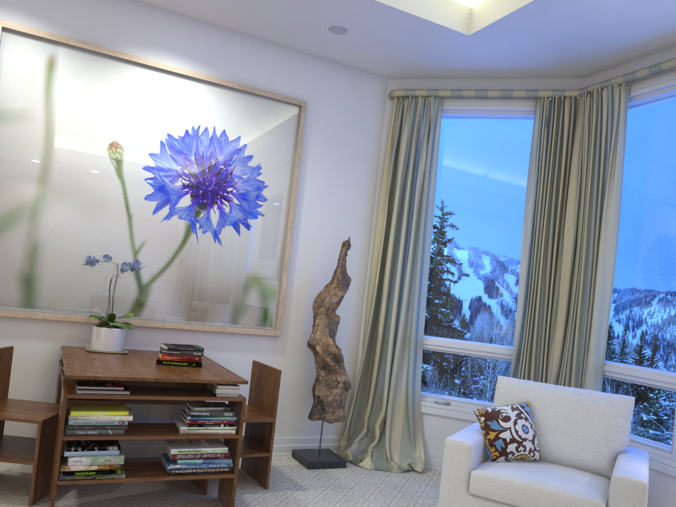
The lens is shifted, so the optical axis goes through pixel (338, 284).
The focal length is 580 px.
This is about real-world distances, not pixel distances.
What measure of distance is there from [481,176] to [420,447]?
1774mm

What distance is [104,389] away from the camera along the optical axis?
2375 mm

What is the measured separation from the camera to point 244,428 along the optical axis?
355 cm

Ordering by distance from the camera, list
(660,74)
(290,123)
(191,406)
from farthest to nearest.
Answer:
(290,123), (660,74), (191,406)

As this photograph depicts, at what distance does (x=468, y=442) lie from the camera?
2.54m

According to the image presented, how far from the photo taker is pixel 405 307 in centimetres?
372

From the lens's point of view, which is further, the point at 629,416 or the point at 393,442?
the point at 393,442

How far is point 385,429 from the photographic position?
12.1ft

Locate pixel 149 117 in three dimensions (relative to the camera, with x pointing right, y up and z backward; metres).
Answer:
(-1.04, 0.93, -3.23)

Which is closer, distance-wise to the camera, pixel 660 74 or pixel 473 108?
pixel 660 74

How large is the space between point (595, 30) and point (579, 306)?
1469 millimetres

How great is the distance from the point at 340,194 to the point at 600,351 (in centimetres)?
181

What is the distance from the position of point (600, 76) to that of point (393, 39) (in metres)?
1.25

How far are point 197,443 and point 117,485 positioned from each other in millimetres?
537

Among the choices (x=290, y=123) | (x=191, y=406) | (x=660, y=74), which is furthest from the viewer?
(x=290, y=123)

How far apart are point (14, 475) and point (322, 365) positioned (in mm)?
1687

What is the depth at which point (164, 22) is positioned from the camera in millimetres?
3263

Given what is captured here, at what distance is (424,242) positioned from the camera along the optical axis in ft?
12.3

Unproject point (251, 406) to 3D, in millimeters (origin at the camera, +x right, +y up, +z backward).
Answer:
(-478, -672, -3216)

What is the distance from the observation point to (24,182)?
2.97 m

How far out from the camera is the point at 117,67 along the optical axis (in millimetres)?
3151

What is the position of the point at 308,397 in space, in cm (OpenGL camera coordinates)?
(-19, -72, -373)

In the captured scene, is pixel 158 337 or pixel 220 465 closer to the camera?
pixel 220 465
